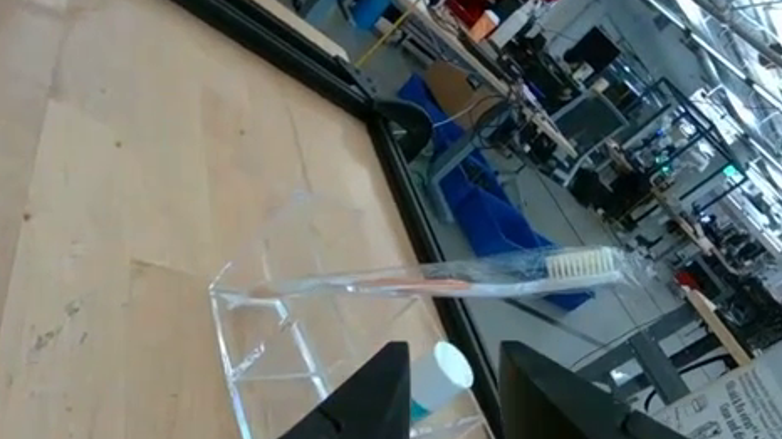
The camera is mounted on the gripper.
How far forward until the jaws are level with the toothbrushing station at (272, 342), in cm? Tell me briefly.
Answer:
Roughly 16.8 centimeters ahead of the tips.
How far forward until the jaws are level with the orange-handled brush at (438, 275), in cm? Tell me briefly.
Answer:
Roughly 15.3 centimeters ahead of the tips.
teleop check: sideways distance from claw to the toothbrushing station at (272, 342), in cm? Tell me briefly.
Answer:
8.1 centimeters to the left, approximately.
